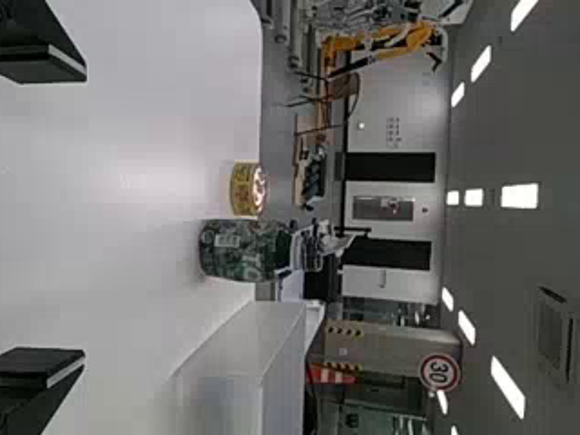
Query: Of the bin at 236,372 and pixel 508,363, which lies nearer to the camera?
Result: bin at 236,372
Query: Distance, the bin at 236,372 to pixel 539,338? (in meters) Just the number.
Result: 4.62
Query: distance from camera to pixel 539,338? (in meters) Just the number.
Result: 4.07
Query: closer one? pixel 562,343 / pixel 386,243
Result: pixel 562,343
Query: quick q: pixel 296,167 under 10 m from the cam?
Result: Yes.
